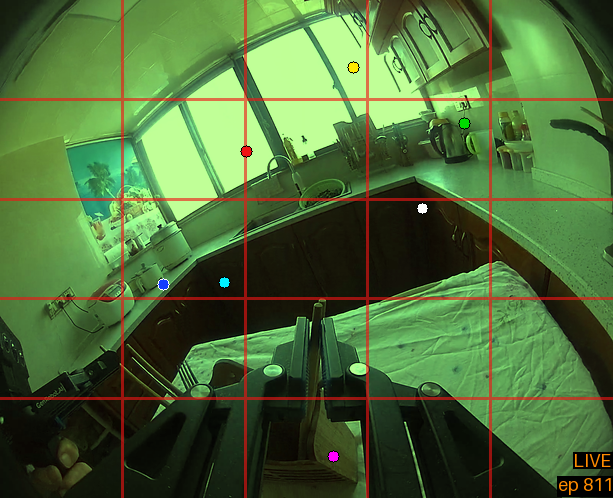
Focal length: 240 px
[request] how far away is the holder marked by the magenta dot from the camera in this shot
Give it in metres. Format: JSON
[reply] {"estimate_m": 0.15}
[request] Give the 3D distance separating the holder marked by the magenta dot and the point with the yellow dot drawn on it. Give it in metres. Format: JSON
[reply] {"estimate_m": 2.16}
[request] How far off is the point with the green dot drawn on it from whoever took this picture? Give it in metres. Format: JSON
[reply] {"estimate_m": 1.08}
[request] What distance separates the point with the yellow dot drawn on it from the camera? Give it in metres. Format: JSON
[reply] {"estimate_m": 1.39}
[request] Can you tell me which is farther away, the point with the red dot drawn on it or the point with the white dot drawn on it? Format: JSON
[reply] {"estimate": "point with the red dot drawn on it"}
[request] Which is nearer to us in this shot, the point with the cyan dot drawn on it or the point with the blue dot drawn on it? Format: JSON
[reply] {"estimate": "point with the blue dot drawn on it"}
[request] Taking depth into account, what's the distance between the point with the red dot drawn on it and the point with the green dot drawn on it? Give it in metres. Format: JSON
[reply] {"estimate_m": 1.72}
